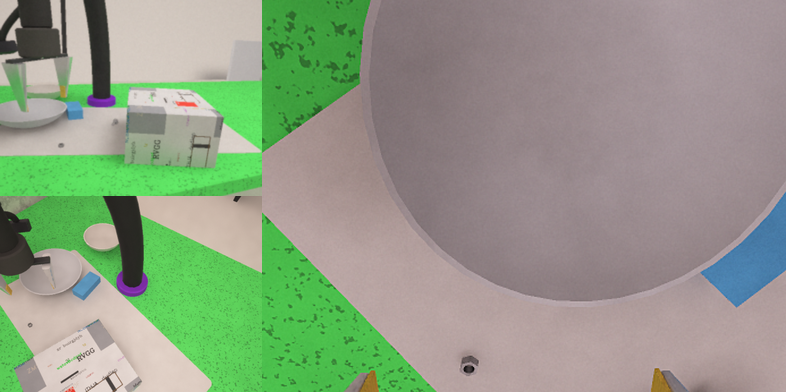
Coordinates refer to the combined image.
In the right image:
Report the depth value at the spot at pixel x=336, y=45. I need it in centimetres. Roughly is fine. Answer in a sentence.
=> The scene depth at the spot at pixel x=336, y=45 is 14 cm.
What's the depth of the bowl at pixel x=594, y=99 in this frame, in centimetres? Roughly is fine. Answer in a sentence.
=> From the lens, the bowl at pixel x=594, y=99 is about 15 cm away.
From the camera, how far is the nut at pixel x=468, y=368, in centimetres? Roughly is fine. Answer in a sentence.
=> Looking through the camera, the nut at pixel x=468, y=368 is about 20 cm away.
